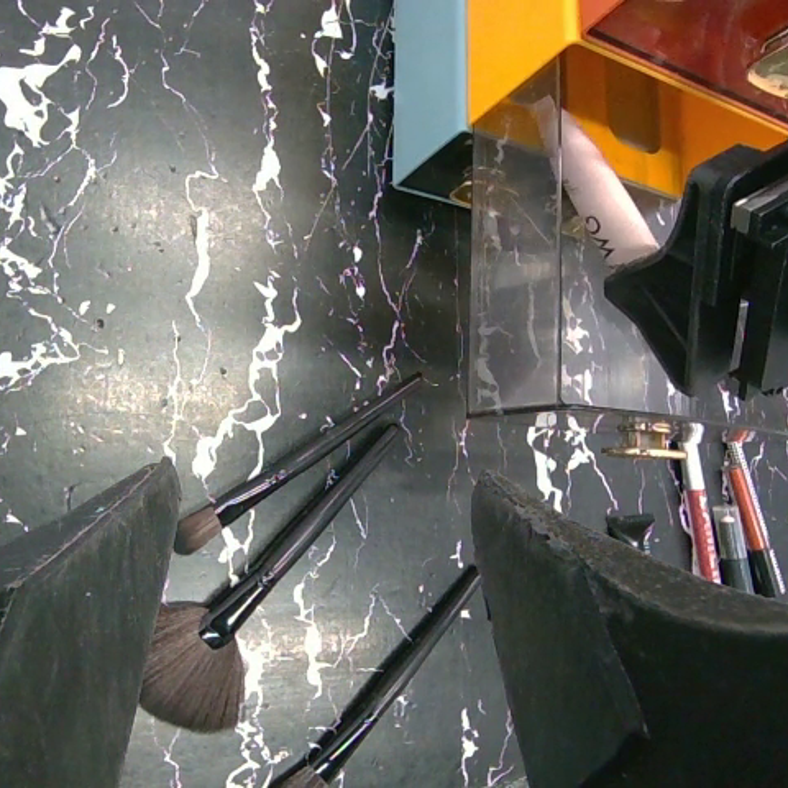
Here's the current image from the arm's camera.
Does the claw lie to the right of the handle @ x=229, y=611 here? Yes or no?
yes

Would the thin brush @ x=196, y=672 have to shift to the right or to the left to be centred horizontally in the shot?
right

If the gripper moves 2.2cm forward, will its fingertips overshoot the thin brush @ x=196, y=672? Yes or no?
yes

